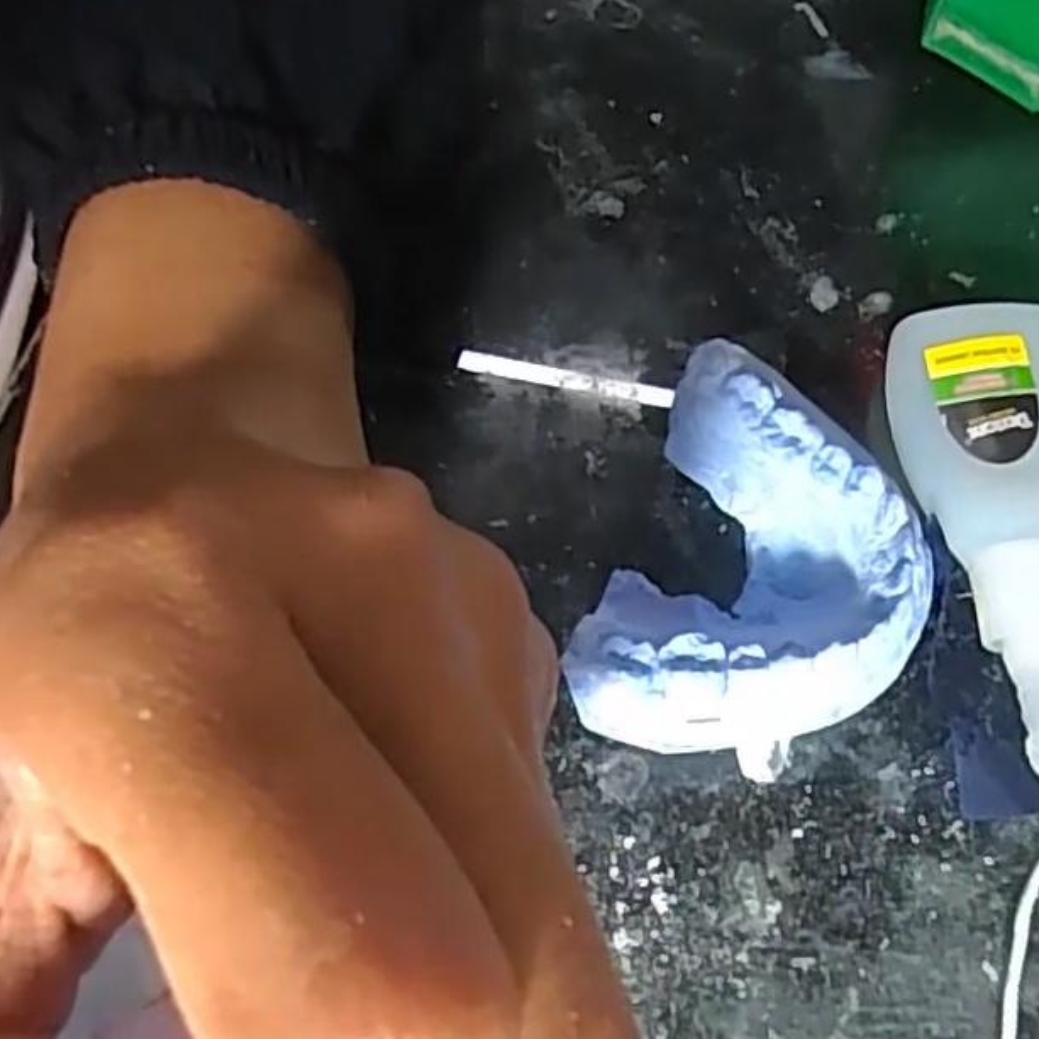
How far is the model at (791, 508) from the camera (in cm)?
18.0
